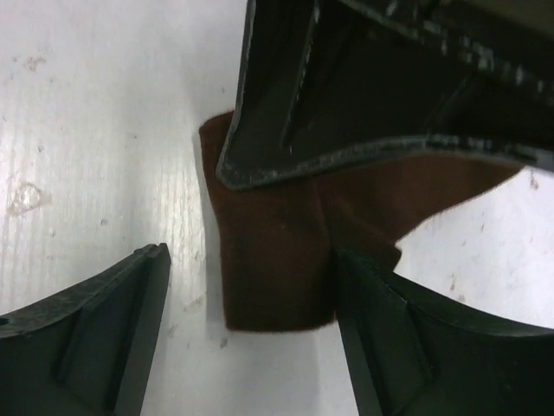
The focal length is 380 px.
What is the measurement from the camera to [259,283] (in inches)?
6.07

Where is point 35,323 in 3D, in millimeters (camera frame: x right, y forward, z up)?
(-47, 70, -23)

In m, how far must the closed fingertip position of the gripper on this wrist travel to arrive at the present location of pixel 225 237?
0.01

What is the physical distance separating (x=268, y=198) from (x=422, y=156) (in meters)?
0.09

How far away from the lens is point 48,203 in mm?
136

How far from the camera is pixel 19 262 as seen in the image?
13.0cm

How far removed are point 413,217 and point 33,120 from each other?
17.6 centimetres

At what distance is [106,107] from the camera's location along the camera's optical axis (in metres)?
0.15

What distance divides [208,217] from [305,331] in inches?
2.61

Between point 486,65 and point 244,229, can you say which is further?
point 244,229

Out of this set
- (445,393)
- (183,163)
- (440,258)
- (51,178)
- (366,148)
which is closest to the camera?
(445,393)

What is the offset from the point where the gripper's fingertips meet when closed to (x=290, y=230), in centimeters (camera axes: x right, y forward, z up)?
(1.7, 0.6, 0.9)

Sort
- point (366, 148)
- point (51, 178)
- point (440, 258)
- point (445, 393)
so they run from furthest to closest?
point (440, 258) > point (51, 178) > point (366, 148) > point (445, 393)

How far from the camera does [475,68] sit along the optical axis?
0.242 feet

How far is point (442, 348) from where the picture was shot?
0.07m

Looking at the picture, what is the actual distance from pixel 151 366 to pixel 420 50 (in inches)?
5.09

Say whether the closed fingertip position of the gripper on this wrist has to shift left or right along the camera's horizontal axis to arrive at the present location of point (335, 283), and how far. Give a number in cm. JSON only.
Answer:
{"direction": "right", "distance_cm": 3.7}

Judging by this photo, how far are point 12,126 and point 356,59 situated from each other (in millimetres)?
125

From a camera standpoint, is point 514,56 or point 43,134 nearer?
point 514,56

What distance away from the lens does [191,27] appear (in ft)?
0.54

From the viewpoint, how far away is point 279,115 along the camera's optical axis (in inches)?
4.79

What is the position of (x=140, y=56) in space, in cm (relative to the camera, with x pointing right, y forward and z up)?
(-5.8, 15.5, 6.4)

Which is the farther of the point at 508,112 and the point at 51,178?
the point at 51,178

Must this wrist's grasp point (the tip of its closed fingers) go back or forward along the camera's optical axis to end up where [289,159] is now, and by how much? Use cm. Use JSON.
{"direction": "back", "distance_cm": 2.7}

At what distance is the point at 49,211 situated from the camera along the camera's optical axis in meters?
0.14

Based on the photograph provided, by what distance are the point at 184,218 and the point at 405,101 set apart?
9.8cm

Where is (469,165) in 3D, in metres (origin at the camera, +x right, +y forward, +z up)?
(0.105, 0.210, 0.023)
